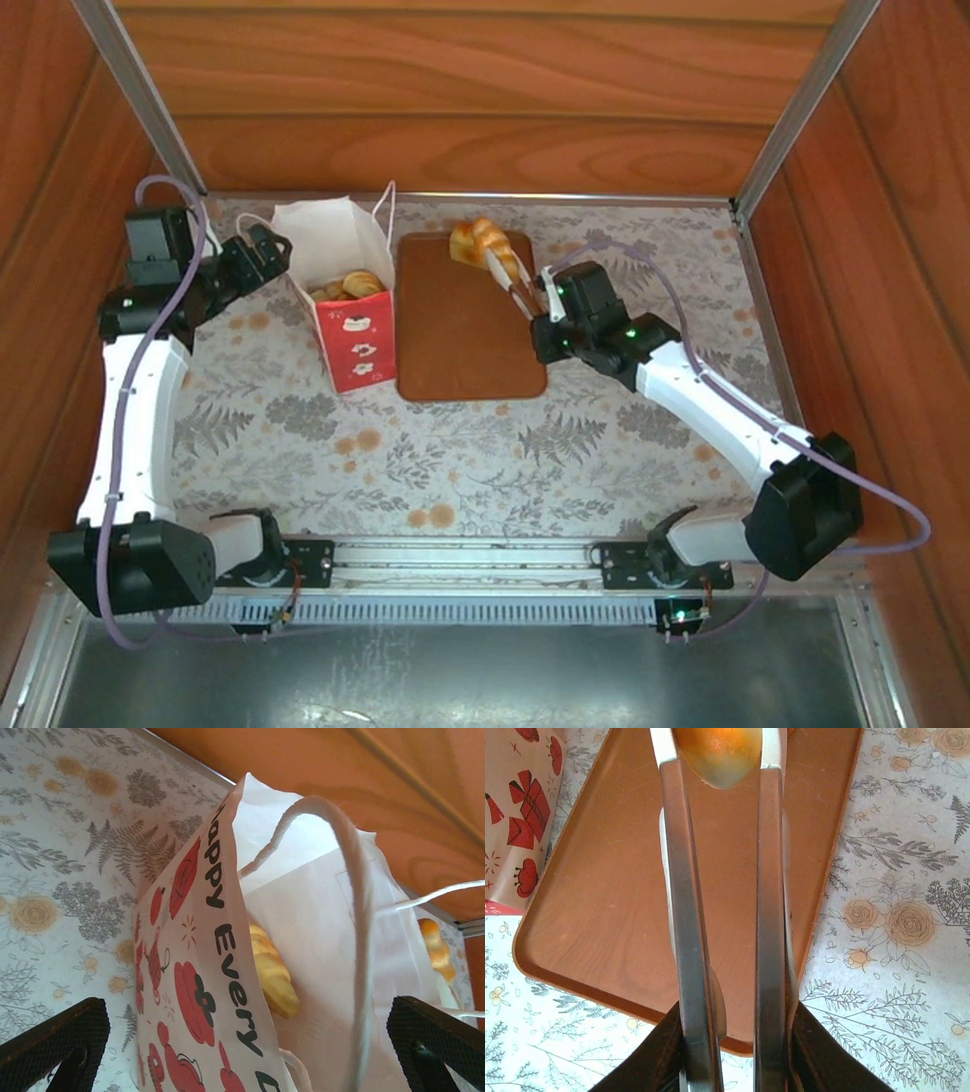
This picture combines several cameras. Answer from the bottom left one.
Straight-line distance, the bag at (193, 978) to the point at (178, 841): 29.9cm.
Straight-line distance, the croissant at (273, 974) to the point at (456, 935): 77.7cm.
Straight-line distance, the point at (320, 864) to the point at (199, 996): 15.6cm.
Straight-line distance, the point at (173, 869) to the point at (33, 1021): 21.2cm.
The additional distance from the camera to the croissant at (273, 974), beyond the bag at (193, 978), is 10.7cm.
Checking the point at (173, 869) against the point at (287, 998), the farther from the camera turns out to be the point at (287, 998).
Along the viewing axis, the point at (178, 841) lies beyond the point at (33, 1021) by 14.5cm.
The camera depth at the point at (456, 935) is 81.6cm.
